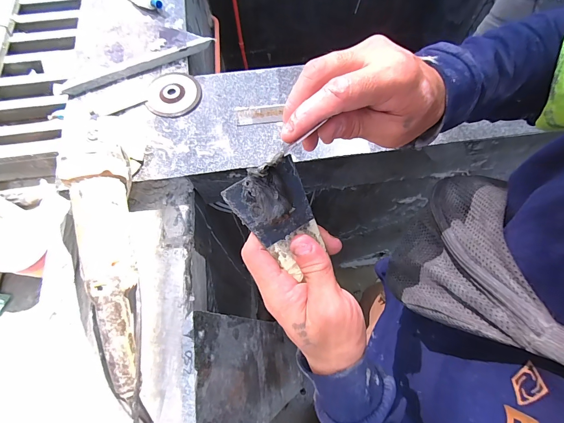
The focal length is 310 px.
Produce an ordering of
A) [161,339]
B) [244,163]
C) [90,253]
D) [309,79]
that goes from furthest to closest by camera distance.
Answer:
1. [244,163]
2. [161,339]
3. [90,253]
4. [309,79]

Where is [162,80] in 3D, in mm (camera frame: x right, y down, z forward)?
(-214, -234, 546)

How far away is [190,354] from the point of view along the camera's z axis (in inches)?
15.63

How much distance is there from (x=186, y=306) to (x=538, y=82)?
490 mm

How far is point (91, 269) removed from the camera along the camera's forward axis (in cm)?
37.5

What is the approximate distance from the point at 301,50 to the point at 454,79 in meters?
1.944

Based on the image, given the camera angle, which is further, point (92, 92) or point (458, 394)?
point (92, 92)

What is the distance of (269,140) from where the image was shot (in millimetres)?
507

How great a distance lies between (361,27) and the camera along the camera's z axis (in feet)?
6.094

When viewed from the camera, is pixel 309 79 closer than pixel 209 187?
Yes

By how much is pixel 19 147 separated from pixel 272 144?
5.982ft

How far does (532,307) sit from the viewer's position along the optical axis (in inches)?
7.73

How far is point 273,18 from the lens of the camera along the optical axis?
5.610 feet

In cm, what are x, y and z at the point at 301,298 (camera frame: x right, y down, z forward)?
(1.4, 6.2, 21.6)

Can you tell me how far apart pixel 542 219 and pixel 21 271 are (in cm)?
181.1

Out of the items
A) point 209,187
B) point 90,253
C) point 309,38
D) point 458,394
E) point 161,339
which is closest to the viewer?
point 458,394

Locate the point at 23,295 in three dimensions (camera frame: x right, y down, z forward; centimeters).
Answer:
(-125.6, 40.8, 148.2)

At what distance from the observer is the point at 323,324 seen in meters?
0.208

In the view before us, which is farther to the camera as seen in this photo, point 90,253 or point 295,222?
point 90,253

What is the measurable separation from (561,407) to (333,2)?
193.4 centimetres

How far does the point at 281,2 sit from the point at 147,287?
5.627ft

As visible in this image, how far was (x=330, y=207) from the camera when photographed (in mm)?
772

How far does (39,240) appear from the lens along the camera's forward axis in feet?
5.017
